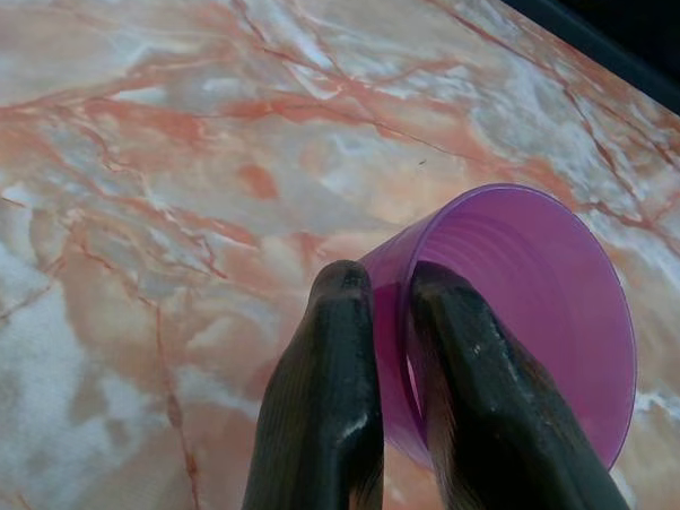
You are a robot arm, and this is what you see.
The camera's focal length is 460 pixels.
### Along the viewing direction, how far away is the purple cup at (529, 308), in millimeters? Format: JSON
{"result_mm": 150}

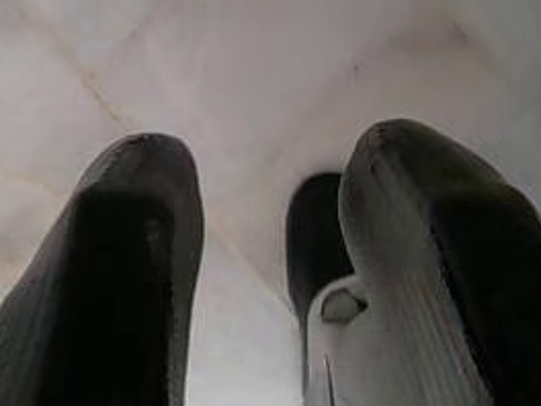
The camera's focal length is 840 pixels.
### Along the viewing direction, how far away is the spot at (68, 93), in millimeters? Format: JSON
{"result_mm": 680}

